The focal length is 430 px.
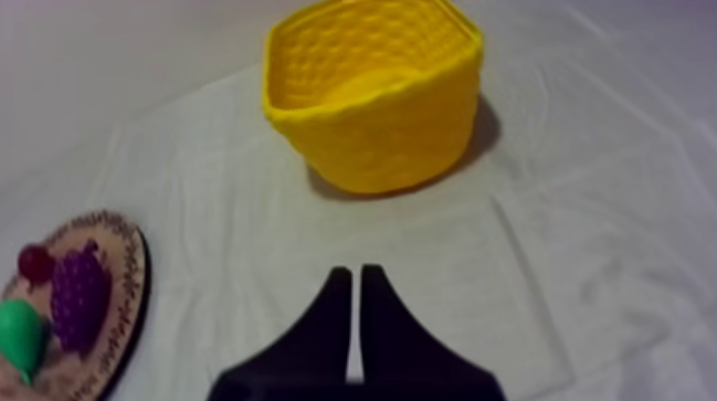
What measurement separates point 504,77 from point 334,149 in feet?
0.762

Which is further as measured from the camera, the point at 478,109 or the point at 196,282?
the point at 478,109

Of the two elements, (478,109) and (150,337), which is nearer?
(150,337)

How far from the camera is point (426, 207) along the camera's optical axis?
34.8 centimetres

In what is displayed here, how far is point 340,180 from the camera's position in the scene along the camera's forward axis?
1.182 ft

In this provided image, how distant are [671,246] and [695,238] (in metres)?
0.025

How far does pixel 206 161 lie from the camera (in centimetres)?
48.2

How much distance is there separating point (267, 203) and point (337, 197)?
7.0cm

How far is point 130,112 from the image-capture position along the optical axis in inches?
25.02

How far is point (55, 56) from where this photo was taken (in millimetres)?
534

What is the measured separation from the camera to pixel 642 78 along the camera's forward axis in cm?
37.9

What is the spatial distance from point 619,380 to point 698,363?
6.0cm

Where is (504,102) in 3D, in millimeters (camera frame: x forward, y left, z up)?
(411, -148, 100)

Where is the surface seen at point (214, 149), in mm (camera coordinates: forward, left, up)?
(493, 172, 61)

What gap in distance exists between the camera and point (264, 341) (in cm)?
30.2

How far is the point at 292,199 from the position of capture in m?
0.399

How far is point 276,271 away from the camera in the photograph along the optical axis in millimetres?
345

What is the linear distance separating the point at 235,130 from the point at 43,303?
12.76 inches

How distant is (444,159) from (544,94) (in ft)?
0.493

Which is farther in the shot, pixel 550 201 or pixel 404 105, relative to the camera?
pixel 550 201

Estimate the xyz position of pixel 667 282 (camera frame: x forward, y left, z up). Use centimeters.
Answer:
(24.0, -21.7, -5.8)

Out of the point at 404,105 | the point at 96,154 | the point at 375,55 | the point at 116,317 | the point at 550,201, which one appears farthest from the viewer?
the point at 96,154

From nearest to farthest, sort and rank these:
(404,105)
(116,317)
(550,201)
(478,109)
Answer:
(404,105) < (550,201) < (116,317) < (478,109)
